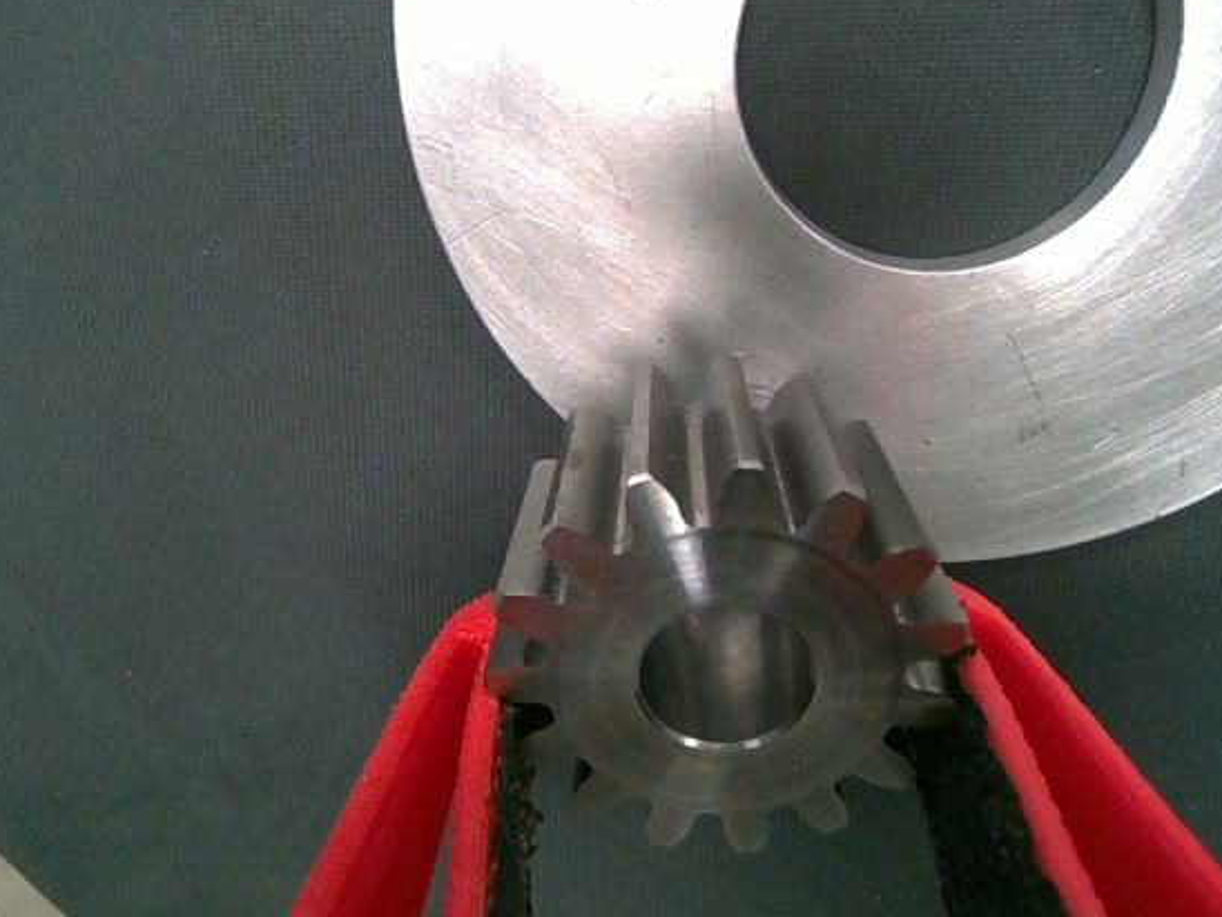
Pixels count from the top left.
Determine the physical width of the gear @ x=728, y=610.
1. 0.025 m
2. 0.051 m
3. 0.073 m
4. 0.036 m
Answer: 4
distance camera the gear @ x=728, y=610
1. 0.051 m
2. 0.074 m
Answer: 2
